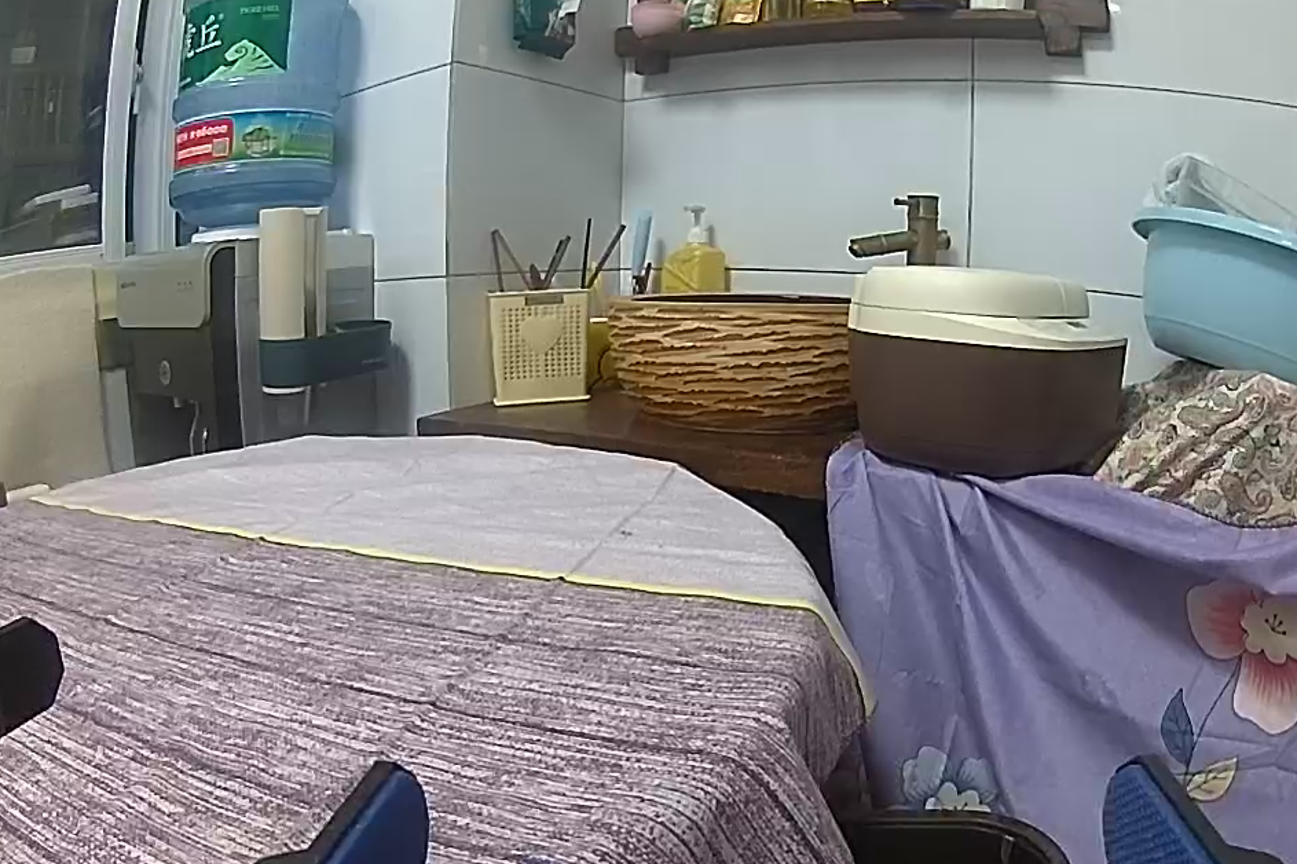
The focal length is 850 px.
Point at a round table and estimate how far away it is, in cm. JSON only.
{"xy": [435, 680], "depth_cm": 37.5}
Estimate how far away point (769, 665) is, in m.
0.410
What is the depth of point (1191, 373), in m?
0.785
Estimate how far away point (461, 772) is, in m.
0.308
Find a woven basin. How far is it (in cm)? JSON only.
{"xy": [737, 359], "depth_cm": 86.6}
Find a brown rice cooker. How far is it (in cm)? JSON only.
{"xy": [982, 385], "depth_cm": 70.2}
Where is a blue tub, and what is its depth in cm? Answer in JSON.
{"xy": [1281, 311], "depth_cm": 65.2}
